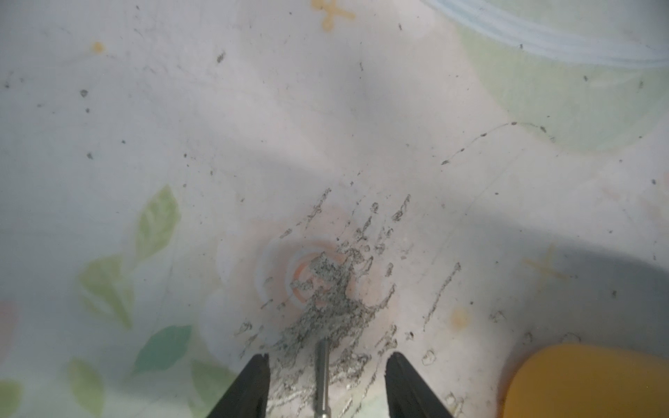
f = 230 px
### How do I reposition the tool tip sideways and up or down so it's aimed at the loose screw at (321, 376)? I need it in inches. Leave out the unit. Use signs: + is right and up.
[-0.1, -1.1]

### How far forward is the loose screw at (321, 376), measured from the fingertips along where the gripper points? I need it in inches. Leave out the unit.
0.4

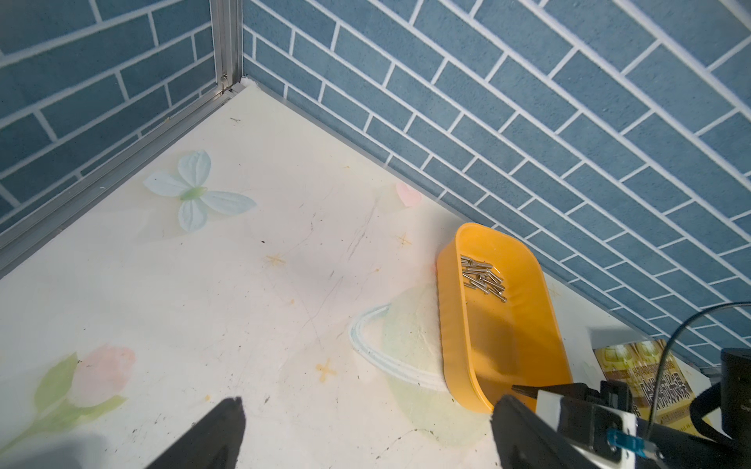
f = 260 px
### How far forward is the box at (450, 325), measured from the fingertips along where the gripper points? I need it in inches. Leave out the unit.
7.9

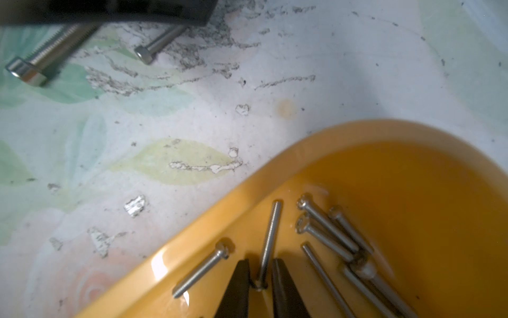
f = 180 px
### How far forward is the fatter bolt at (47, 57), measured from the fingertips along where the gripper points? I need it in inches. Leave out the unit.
1.9

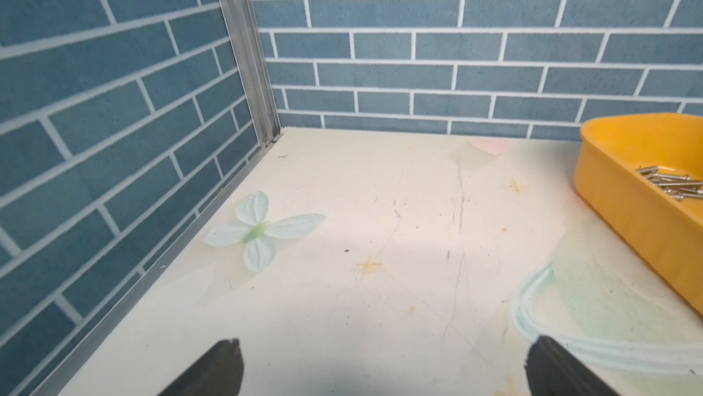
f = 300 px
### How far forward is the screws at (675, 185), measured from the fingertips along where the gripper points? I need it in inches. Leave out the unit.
9.0

